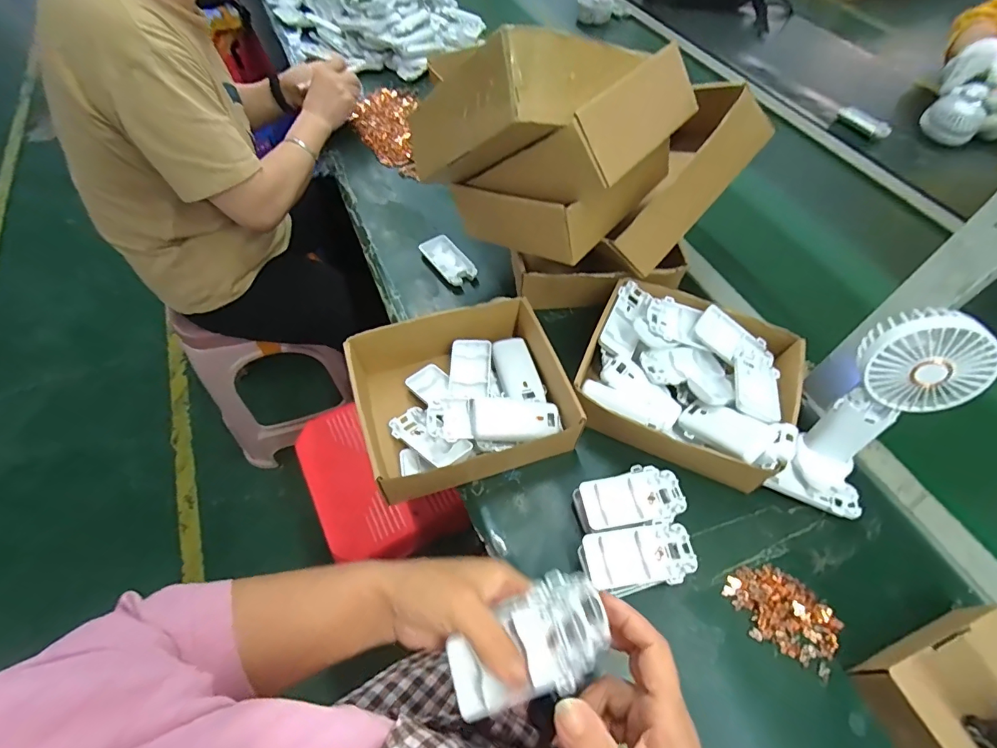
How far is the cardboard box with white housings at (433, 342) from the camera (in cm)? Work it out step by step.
Edges: (360, 424), (562, 366)
True span ≈ 23.0 cm
Span in pixels = √((562 - 360)² + (424 - 366)²) = 210 px
Focal length ≈ 460 px
Depth = focal length · true span / span in pixels = 460 · 23.0 / 210 = 50.4 cm
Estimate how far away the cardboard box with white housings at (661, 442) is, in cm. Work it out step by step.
Edges: (590, 338), (796, 422)
True span ≈ 24.5 cm
Span in pixels = √((796 - 590)² + (422 - 338)²) = 222 px
Depth = focal length · true span / span in pixels = 460 · 24.5 / 222 = 50.8 cm
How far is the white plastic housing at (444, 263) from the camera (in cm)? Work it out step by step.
Edges: (430, 238), (470, 282)
True span ≈ 8.4 cm
Span in pixels = √((470 - 430)² + (282 - 238)²) = 59 px
Depth = focal length · true span / span in pixels = 460 · 8.4 / 59 = 65.5 cm
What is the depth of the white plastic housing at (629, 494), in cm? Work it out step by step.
Edges: (573, 505), (681, 490)
True span ≈ 10.4 cm
Span in pixels = √((681 - 573)² + (505 - 490)²) = 109 px
Depth = focal length · true span / span in pixels = 460 · 10.4 / 109 = 43.9 cm
